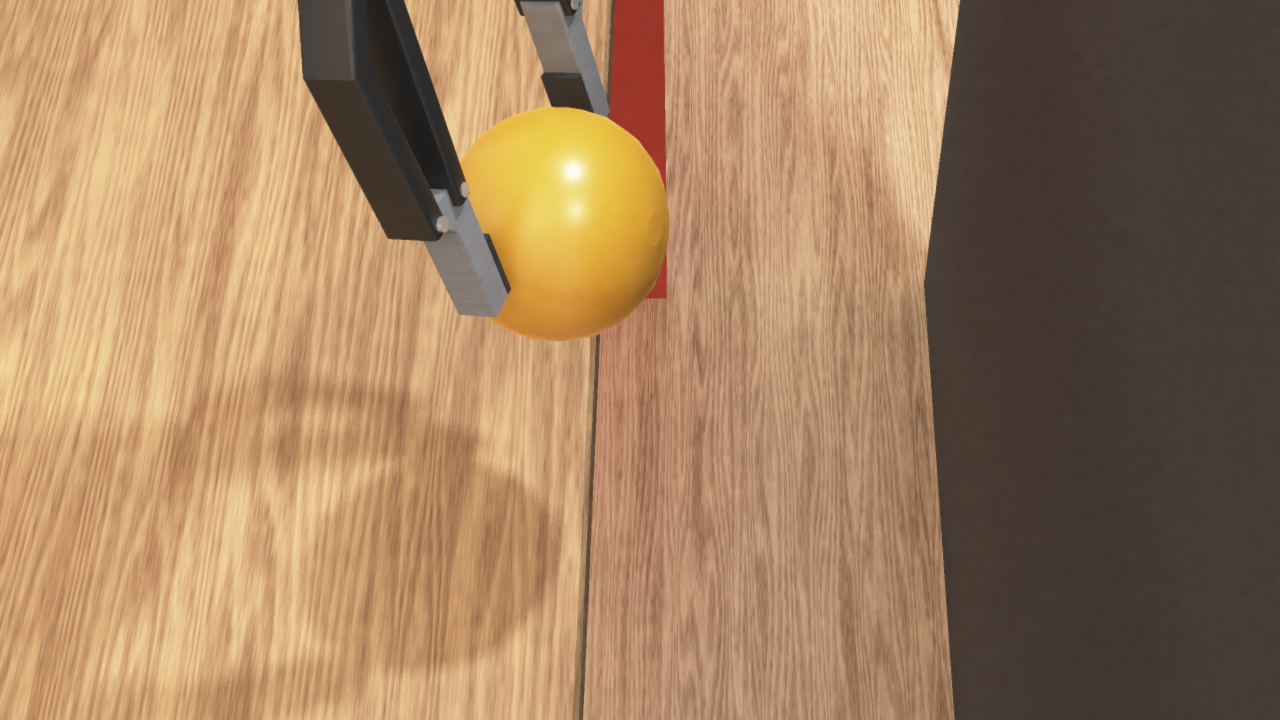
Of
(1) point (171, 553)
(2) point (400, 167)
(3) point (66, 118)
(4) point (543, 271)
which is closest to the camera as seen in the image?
(2) point (400, 167)

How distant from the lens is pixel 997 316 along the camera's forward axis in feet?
4.820

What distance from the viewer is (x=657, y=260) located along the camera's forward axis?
0.708 m

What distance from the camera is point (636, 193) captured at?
2.272 ft

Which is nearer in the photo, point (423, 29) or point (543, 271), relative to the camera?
point (543, 271)

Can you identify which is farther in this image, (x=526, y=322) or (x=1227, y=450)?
(x=1227, y=450)

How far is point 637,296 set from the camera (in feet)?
2.315

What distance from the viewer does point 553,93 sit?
2.386ft

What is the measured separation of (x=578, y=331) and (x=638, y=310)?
1244mm

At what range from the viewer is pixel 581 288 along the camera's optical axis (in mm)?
687

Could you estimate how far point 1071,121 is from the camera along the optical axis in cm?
117.9

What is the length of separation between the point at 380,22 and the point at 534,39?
11.0 cm

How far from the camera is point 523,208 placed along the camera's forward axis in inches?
26.79

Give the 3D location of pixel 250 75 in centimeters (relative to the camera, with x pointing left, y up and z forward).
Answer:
(16.6, 12.1, 96.7)

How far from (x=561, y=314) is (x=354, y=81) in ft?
0.404

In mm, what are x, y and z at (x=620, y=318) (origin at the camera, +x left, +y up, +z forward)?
(6, 13, 710)

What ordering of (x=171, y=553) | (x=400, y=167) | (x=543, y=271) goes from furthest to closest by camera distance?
(x=171, y=553)
(x=543, y=271)
(x=400, y=167)

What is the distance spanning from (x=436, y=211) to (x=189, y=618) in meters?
0.232

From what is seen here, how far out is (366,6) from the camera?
59.9 centimetres

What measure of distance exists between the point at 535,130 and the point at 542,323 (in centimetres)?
5.9

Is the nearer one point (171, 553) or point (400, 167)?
point (400, 167)

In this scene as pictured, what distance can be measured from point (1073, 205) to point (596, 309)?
535 millimetres

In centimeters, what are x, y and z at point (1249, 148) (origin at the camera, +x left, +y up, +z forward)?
(-21.3, 7.4, 79.4)
